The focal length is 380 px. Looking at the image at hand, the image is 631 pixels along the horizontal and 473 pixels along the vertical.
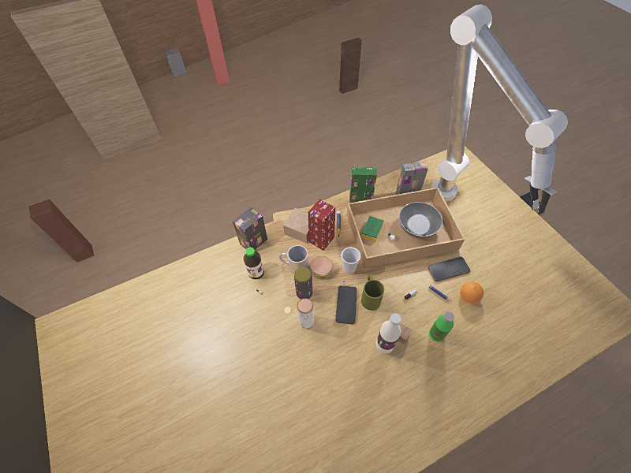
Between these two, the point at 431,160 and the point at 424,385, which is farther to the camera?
the point at 431,160

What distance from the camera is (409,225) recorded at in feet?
4.799

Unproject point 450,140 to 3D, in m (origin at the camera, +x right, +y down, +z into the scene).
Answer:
(0.499, -0.353, 1.406)

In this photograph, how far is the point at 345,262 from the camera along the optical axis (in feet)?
4.432

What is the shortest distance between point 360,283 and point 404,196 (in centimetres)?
41.5

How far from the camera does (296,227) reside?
146.4 cm

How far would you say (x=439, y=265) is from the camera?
4.682 feet

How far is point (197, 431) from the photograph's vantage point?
1.133 m

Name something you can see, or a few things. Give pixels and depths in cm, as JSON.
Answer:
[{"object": "sponge", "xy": [372, 229], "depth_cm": 149.0}, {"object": "can", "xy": [321, 267], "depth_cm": 139.8}, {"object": "bowl", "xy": [424, 211], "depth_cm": 153.8}, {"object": "bottle", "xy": [389, 334], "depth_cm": 113.1}]

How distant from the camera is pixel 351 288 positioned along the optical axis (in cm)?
137.9

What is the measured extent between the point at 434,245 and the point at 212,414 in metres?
0.937

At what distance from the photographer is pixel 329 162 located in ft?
9.648

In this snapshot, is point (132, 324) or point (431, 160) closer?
point (132, 324)

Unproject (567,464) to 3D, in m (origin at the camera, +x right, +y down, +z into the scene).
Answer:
(1.194, 1.081, 1.806)

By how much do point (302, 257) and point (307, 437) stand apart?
60.4 centimetres

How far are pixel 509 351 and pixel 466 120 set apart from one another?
798mm

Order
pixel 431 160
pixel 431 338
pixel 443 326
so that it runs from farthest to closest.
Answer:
pixel 431 160
pixel 431 338
pixel 443 326

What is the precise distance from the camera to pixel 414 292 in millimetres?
1363
